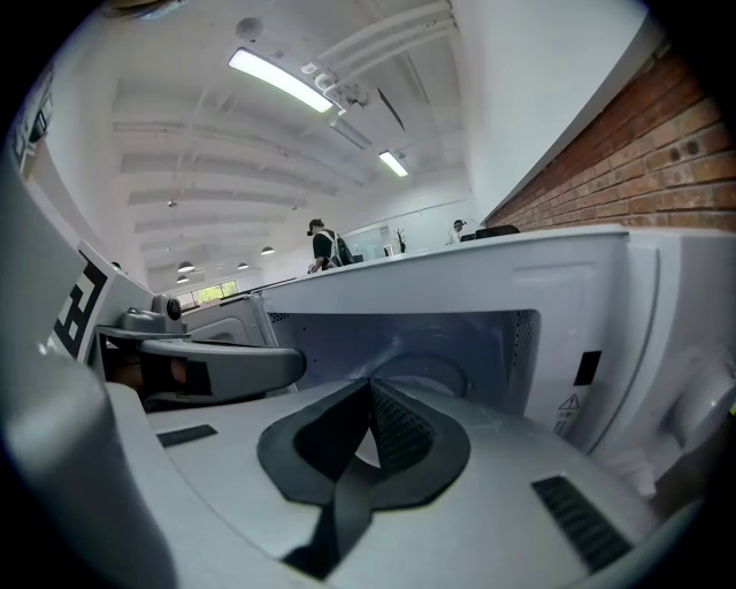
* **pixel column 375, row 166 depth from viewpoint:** 378.0 centimetres
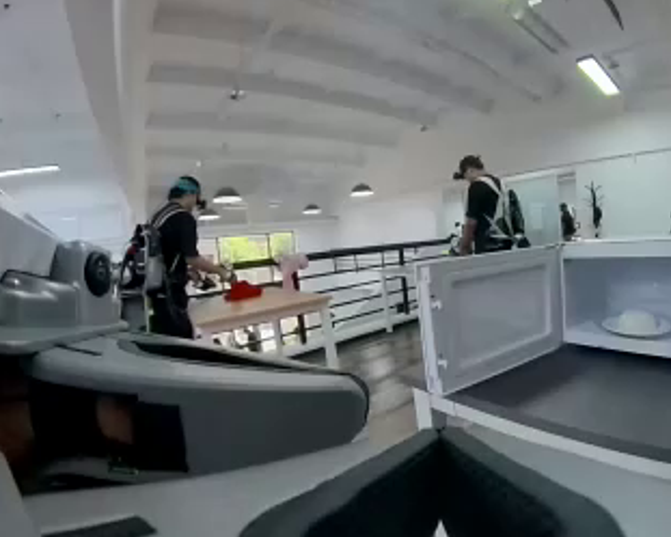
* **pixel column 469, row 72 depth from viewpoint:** 392.6 centimetres
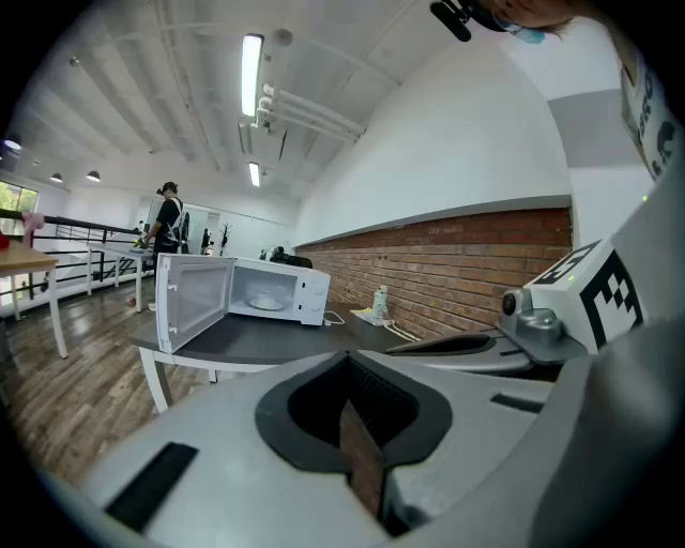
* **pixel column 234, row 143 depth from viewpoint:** 265.4 centimetres
